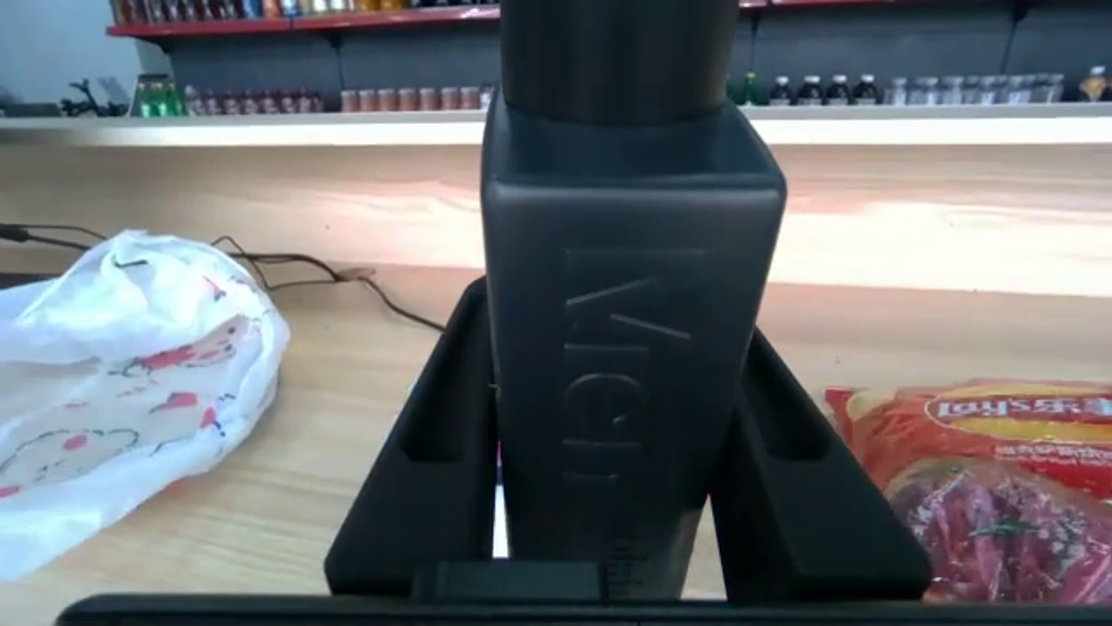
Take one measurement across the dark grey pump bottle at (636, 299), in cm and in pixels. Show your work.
True size ≈ 3.4 cm
Opposite edges: (490, 299), (760, 299)
Size in pixels = 760 - 490 = 270 px
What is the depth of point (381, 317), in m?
0.548
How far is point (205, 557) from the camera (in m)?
0.283
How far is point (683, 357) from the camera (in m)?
0.076
